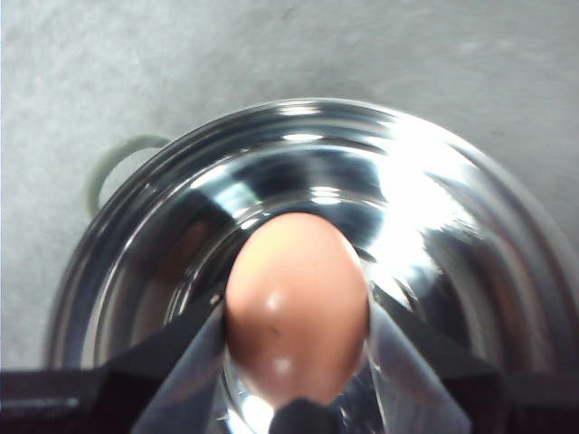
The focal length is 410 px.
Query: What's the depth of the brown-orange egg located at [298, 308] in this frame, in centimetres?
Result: 10.5 cm
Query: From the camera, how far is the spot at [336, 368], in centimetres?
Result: 10.6 cm
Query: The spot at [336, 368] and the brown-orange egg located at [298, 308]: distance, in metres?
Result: 0.019 m
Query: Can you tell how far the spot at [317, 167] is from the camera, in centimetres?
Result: 21.8 cm
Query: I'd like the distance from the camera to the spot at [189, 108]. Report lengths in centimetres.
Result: 39.7 cm
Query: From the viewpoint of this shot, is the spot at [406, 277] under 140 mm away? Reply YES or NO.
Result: NO
